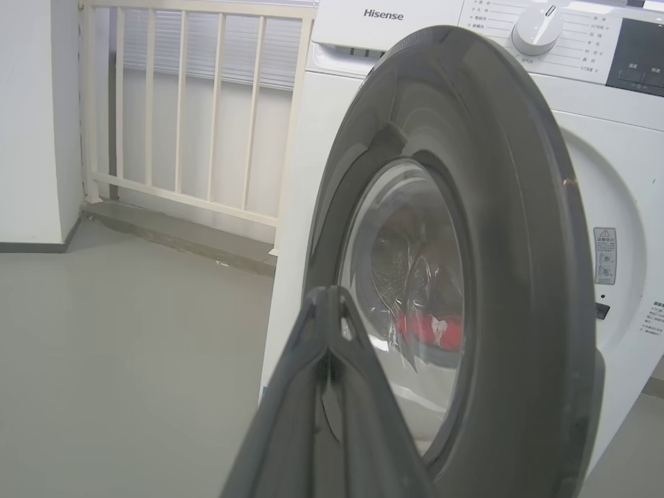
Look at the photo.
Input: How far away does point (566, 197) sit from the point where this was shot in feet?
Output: 0.4 feet.
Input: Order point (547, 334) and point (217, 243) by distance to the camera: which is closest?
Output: Point (547, 334).
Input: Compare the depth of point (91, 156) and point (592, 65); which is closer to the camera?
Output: Point (592, 65).
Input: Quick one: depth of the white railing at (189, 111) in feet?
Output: 5.0 feet.
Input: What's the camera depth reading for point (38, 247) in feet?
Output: 4.6 feet.
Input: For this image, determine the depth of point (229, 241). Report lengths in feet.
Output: 5.4 feet.
